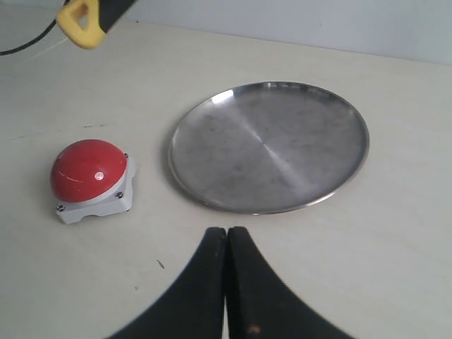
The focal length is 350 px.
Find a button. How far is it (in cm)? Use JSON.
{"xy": [88, 169], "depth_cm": 37.5}
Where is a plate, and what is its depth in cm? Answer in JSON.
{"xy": [269, 144], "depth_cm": 45.8}
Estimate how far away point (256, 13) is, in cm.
64.5
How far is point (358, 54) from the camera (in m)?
0.580
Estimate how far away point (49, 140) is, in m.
0.554
